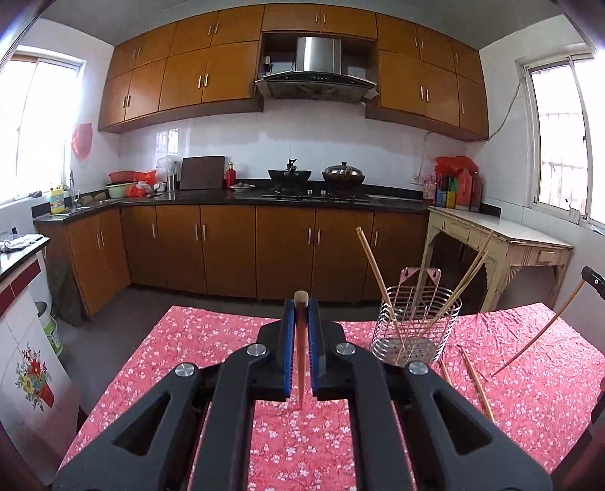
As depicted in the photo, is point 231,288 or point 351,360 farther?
point 231,288

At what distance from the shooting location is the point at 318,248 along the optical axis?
1.486m

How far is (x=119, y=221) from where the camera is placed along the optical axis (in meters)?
1.389

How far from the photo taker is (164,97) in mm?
1317

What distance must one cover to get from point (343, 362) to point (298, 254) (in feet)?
4.678

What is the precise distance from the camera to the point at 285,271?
5.043ft

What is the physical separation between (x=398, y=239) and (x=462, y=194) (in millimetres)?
773

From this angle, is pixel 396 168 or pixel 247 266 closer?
pixel 247 266

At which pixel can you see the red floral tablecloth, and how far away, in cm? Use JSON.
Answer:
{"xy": [212, 340], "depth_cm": 39.3}

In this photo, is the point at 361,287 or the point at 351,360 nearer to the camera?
the point at 351,360

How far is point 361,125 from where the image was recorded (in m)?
1.748

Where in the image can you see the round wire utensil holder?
(416, 332)

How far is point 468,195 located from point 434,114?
28.06 inches

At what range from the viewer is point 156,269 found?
153.6 centimetres

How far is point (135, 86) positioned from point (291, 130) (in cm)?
149.0

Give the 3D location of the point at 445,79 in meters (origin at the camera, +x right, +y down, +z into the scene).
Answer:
(1.173, -1.356, 1.257)

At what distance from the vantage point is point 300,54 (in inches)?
51.27

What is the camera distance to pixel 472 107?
1320 millimetres

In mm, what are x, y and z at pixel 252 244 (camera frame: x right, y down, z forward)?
(-314, -9, 1473)
